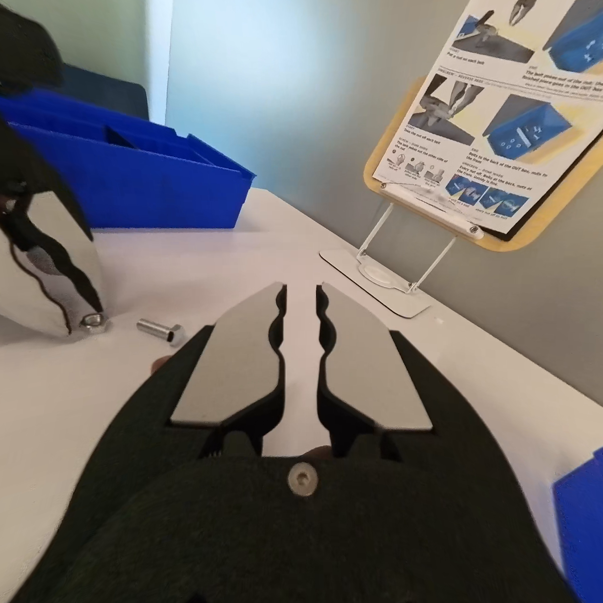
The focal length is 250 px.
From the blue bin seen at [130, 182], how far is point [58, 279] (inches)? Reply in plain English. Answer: The distance of the blue bin seen at [130, 182] from point [58, 279] is about 5.5 in.
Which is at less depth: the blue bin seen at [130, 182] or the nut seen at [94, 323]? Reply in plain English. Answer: Comparing how far the blue bin seen at [130, 182] and the nut seen at [94, 323] are from the camera, the nearer is the nut.
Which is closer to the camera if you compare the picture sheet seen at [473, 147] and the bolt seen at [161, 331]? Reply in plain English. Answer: For the picture sheet seen at [473, 147] versus the bolt seen at [161, 331], closer to the camera is the bolt.
